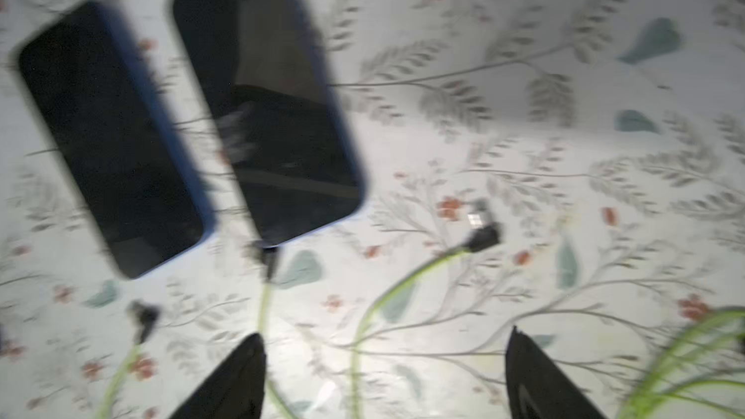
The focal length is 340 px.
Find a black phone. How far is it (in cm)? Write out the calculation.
Position in the image: (82, 66)
Edge pixels: (58, 21), (177, 253)
Size in the image = √((177 − 58)² + (253 − 21)²) = 261 px
Physical size ≈ 14.5 cm
Distance from the camera = focal length × physical size / size in the image = 340 × 14.5 / 261 = 18.9 cm
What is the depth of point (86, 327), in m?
0.215
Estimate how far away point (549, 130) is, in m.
0.180
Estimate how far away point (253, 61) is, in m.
0.186
